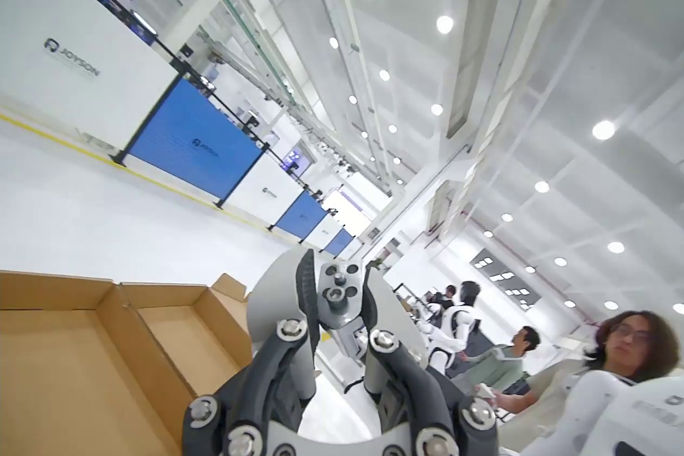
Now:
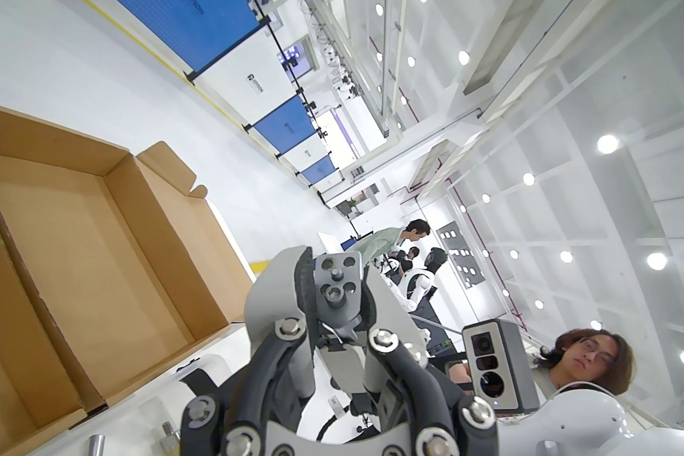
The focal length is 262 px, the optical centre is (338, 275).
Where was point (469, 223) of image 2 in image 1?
[501, 246]
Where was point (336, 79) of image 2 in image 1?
[334, 164]
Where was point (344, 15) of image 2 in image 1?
[326, 114]
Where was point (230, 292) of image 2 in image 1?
hidden
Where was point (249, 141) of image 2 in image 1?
[274, 237]
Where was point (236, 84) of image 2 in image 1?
[254, 198]
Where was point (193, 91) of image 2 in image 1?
[222, 214]
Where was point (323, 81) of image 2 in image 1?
[323, 169]
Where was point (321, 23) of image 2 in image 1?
[309, 128]
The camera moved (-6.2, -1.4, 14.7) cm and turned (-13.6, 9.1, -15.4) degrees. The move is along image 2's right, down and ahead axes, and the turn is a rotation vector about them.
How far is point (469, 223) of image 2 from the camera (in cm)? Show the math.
Match in image 1: (501, 246)
Lens distortion: small
With the camera's turn undone = (501, 246) rotated by (13.6, -9.1, 15.4) degrees = (462, 224)
Disparity in x = 462 - 469 = -7 px, too small to triangulate
Estimated depth ≈ 685.6 cm
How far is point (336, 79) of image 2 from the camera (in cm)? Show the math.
Match in image 1: (334, 164)
Lens distortion: too large to triangulate
Estimated depth ≈ 576.0 cm
